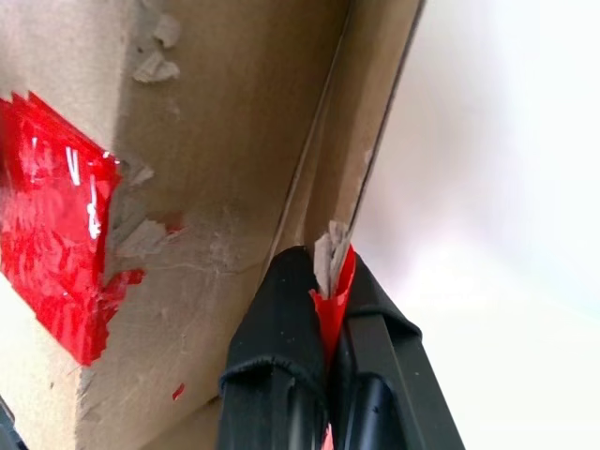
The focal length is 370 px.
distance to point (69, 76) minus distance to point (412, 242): -9.1 cm
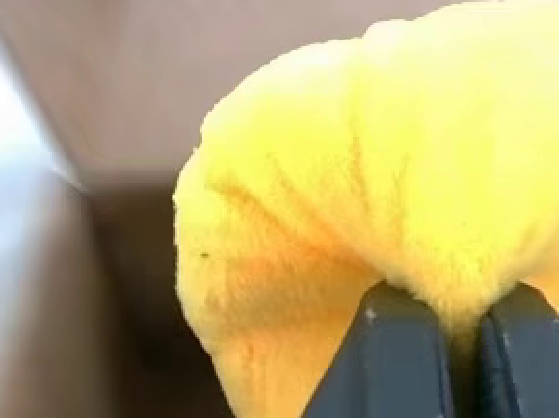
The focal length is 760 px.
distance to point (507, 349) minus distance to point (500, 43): -2.1 cm
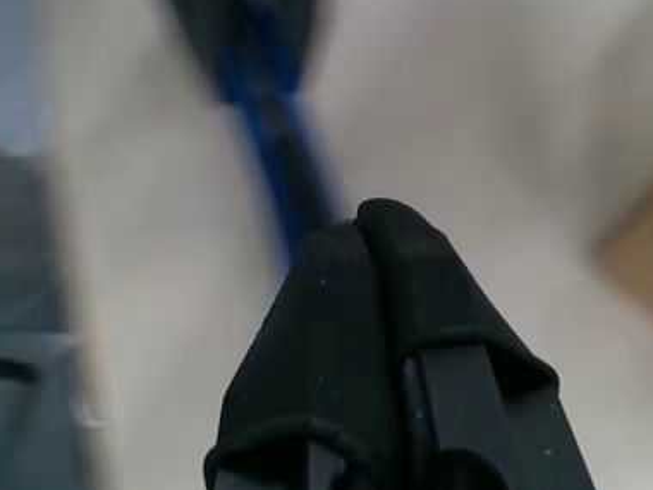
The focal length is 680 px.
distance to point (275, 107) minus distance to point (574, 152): -4.0 cm
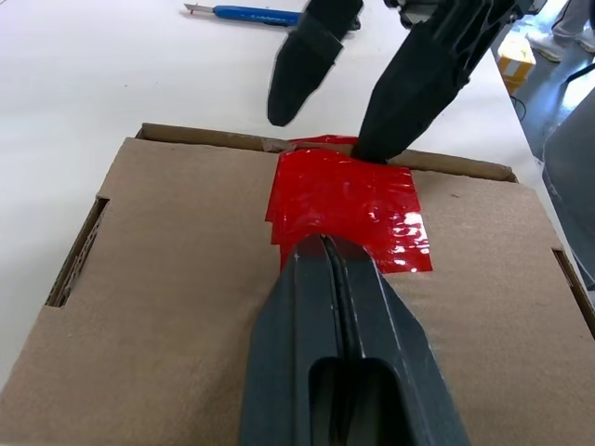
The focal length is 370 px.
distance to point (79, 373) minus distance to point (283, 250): -2.6 cm
